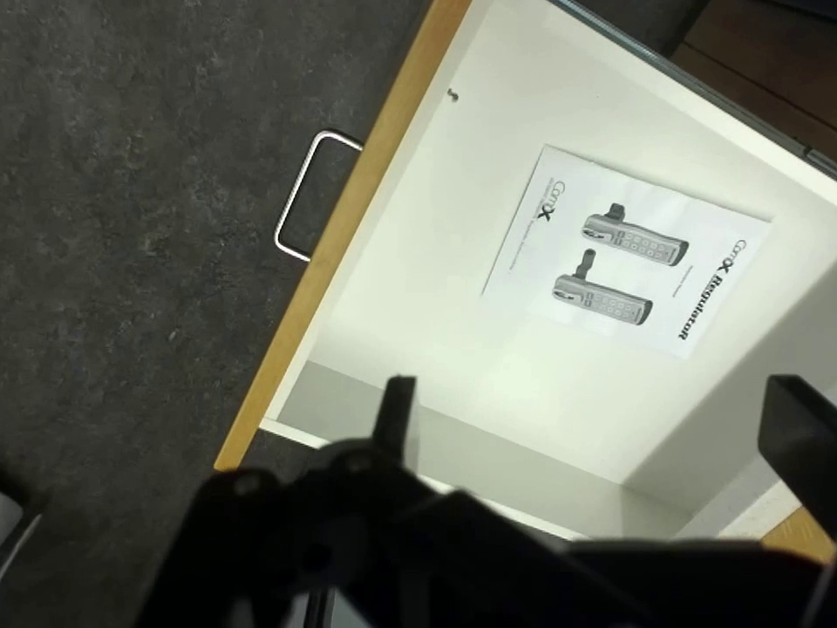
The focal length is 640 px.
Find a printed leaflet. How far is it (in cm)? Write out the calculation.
Position in the image: (627, 254)
Endpoints: (509, 225), (723, 300)
Size in pixels = √((723 - 509)² + (300 - 225)²) = 227 px
Physical size ≈ 19.6 cm
Distance = focal length × physical size / size in pixels = 640 × 19.6 / 227 = 55.3 cm
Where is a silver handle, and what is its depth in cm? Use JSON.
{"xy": [291, 199], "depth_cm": 125.1}
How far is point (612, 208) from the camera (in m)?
0.499
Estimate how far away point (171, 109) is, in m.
1.203
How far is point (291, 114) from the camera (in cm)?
121.1
